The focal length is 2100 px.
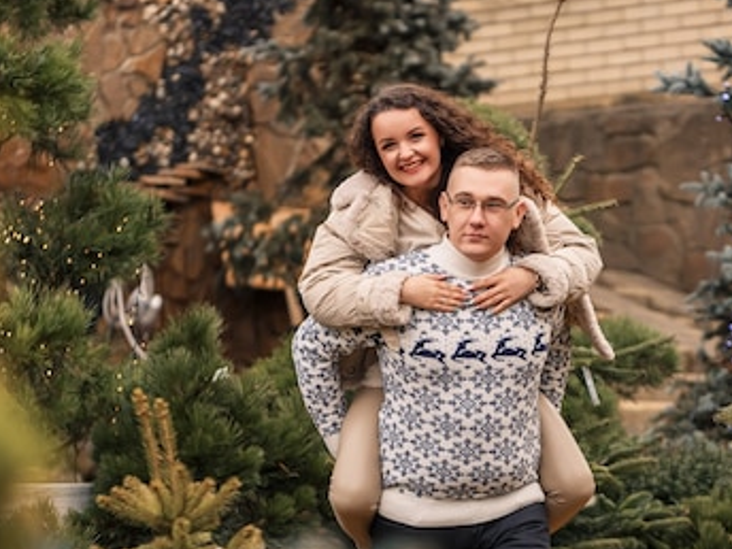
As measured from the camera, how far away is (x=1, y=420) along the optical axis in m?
0.56

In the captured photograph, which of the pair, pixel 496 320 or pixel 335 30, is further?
pixel 335 30

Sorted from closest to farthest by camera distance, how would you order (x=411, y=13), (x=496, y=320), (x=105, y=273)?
1. (x=496, y=320)
2. (x=105, y=273)
3. (x=411, y=13)

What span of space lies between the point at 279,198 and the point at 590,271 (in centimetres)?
1012

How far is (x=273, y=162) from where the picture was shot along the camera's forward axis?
16123mm

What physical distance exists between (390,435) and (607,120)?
1151 cm

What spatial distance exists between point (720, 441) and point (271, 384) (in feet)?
14.6

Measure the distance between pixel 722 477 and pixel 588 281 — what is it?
272 centimetres

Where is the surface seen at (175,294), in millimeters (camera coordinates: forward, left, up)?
(15498, 1397, -148)

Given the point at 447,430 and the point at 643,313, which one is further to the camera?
the point at 643,313

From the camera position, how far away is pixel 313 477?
6280mm

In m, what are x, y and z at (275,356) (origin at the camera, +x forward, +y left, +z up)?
(6.95, 0.30, -0.27)

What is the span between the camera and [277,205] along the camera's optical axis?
14794 millimetres

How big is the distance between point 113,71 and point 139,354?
9.98 m

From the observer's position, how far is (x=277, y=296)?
15.8m

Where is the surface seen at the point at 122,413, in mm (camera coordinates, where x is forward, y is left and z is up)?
(6263, 721, -413)

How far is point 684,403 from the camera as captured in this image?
1060 cm

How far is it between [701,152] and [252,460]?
1003cm

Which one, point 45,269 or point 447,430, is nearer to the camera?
point 447,430

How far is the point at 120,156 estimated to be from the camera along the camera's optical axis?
16352mm

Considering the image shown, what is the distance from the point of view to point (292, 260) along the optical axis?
46.6 feet

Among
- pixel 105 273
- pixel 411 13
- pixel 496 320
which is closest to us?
pixel 496 320

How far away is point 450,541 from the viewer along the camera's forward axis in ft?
15.1
